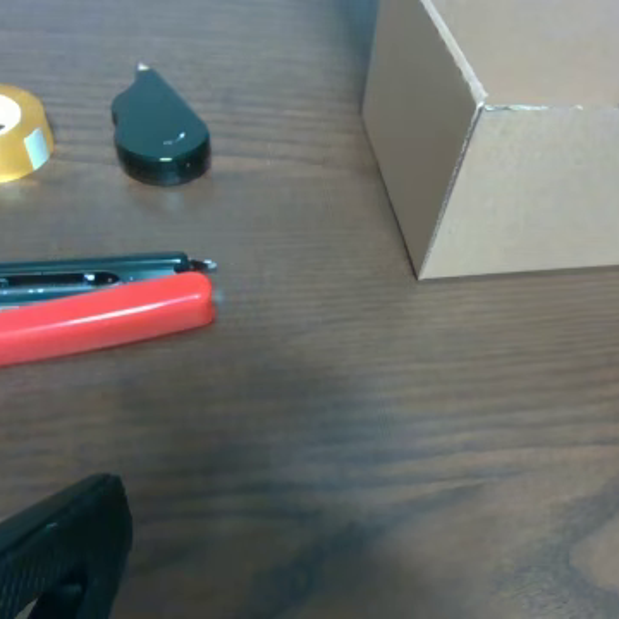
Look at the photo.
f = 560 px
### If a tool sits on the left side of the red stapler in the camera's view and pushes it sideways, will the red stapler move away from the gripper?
no

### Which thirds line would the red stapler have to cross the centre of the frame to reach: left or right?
right

